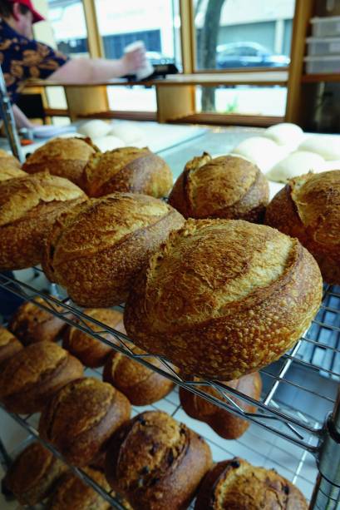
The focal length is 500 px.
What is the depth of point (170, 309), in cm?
63.1
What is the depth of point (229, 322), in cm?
60.7
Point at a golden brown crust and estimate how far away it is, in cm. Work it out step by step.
Position in the image: (224, 298)
Endpoints: (124, 321), (320, 274)
Span in pixels = sqrt((320 - 124)^2 + (321 - 274)^2) = 202 px
True span ≈ 25.3 cm
Distance = focal length * true span / span in pixels = 500 * 25.3 / 202 = 62.6 cm
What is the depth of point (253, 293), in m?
0.619
